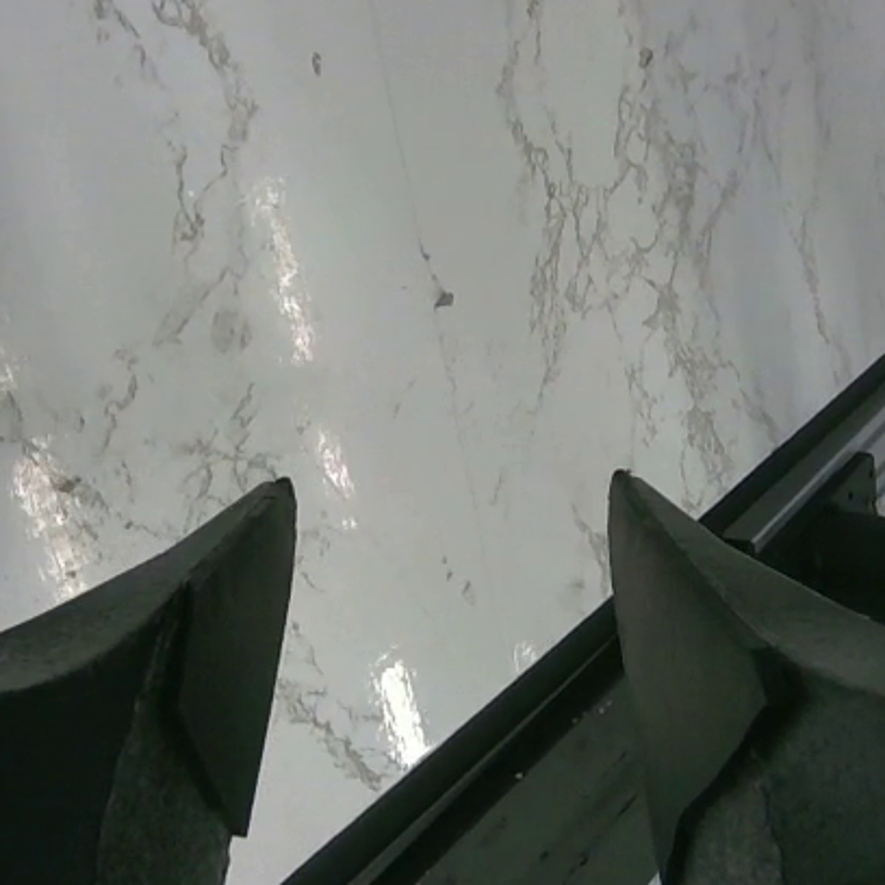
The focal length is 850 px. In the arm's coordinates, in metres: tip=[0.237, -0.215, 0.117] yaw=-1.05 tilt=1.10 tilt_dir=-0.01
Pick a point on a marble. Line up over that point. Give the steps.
Marble: pixel (439, 196)
Spot straight below the gripper: (164, 463)
Gap right in the picture ≈ 0.099 m
Gap up in the picture ≈ 0.086 m
Picture right, in the arm's axes = (cos(yaw), sin(yaw)) = (cos(-1.05), sin(-1.05)) = (0.498, -0.867)
Picture up, in the arm's axes = (-sin(yaw), cos(yaw)) = (0.867, 0.498)
Move = gap right * picture right + gap up * picture up = 0.099 * (0.498, -0.867) + 0.086 * (0.867, 0.498) = (0.124, -0.043) m
Target = tip + move = (0.237, -0.215) + (0.124, -0.043) = (0.361, -0.258) m
Length of the move = sqrt(0.124^2 + (-0.043)^2) = 0.131 m
Lined up to begin with (within 0.02 m)? 0.131 >= 0.02, so no
